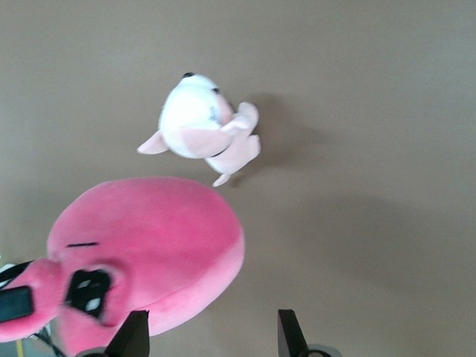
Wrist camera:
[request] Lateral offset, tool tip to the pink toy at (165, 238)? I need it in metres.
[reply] 0.043 metres left.
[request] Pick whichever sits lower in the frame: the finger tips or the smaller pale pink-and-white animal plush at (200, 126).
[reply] The finger tips.
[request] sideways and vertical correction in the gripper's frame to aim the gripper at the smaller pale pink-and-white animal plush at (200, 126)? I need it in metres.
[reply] 0.031 metres left, then 0.122 metres up.
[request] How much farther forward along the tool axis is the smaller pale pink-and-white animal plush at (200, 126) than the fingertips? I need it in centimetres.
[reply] Approximately 29.0 centimetres.
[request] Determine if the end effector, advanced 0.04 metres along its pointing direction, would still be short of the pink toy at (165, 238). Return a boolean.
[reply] True
